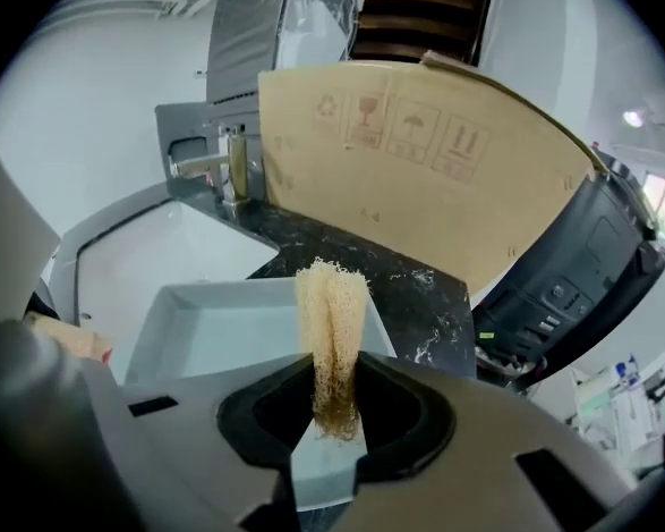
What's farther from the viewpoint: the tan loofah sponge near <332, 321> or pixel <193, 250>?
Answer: pixel <193, 250>
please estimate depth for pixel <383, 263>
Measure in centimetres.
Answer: about 25.9cm
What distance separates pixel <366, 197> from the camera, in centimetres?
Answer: about 25.5cm
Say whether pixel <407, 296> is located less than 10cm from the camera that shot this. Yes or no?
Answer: no
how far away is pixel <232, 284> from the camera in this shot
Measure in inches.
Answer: about 5.7in
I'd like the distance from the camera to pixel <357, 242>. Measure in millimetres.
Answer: about 295mm
